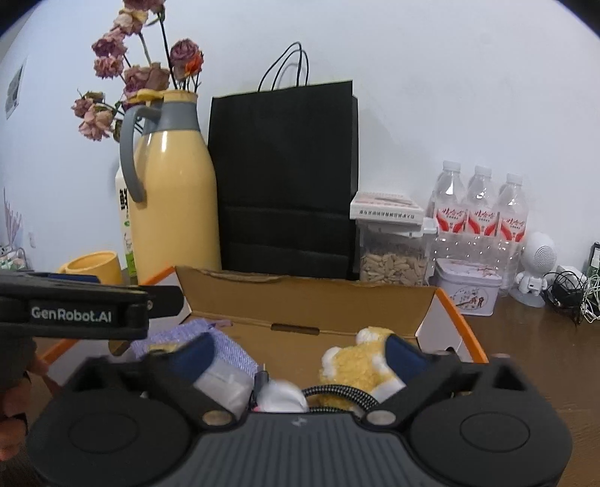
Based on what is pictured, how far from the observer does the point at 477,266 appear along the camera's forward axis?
383mm

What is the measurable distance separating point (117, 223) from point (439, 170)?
2.751 ft

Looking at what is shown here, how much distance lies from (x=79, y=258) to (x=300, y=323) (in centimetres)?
37.7

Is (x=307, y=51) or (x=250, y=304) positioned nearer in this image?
(x=250, y=304)

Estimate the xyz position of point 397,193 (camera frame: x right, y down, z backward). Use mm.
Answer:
(176, -139, -474)

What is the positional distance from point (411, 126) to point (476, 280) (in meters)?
0.288

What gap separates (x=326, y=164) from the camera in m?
0.378

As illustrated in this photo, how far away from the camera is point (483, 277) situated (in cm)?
34.6

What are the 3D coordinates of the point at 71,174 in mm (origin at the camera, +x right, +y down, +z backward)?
(-822, -347, -704)

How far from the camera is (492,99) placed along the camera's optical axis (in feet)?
1.149

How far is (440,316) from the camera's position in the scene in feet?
0.853

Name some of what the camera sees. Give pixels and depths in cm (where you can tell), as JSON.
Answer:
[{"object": "yellow plush toy", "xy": [360, 360], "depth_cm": 19.5}, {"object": "small white robot-shaped speaker", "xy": [536, 266], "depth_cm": 37.0}, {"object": "tin", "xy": [469, 285], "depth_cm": 35.3}, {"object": "braided cord", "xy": [338, 393]}]

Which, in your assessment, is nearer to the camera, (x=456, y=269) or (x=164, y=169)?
(x=164, y=169)

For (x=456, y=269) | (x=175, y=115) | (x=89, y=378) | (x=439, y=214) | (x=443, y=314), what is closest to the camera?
(x=89, y=378)

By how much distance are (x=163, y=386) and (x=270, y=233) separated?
1.276 feet

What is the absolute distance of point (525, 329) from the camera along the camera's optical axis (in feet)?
1.029

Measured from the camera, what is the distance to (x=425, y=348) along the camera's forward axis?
27.5cm

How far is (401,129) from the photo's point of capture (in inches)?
16.93
